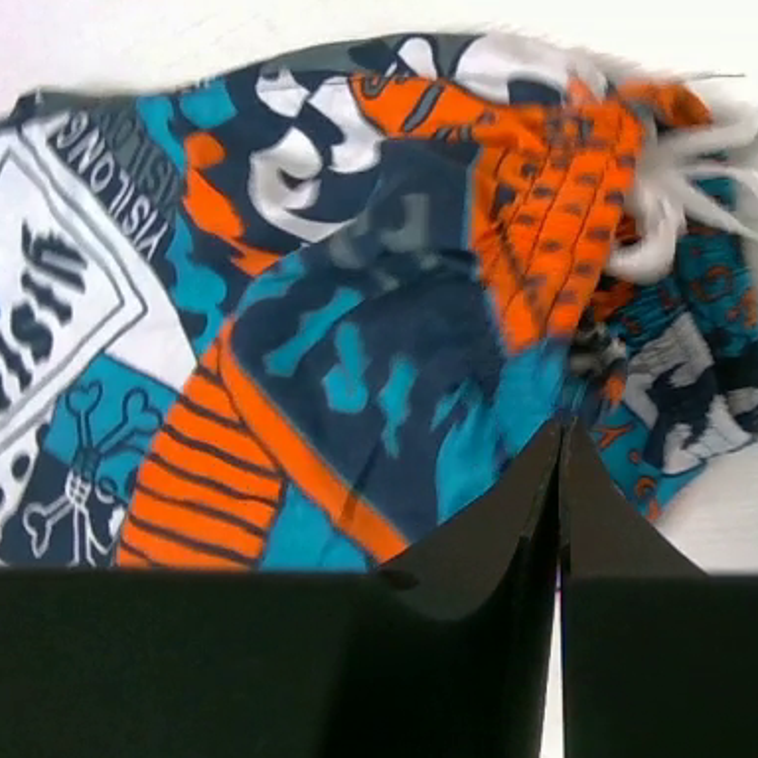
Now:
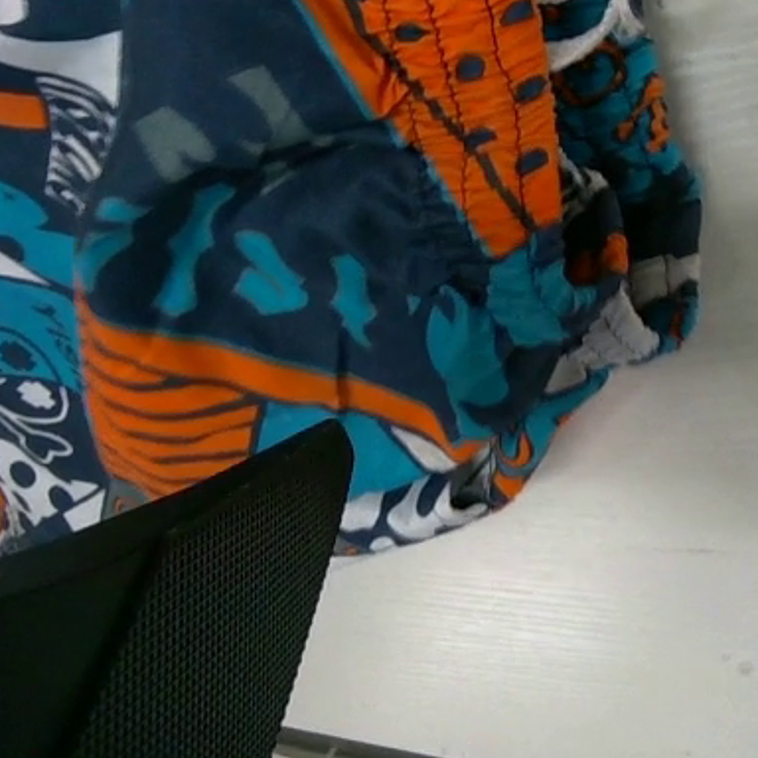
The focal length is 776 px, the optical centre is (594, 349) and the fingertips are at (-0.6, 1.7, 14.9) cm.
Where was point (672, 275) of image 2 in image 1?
[753, 398]
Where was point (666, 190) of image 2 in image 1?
[751, 350]
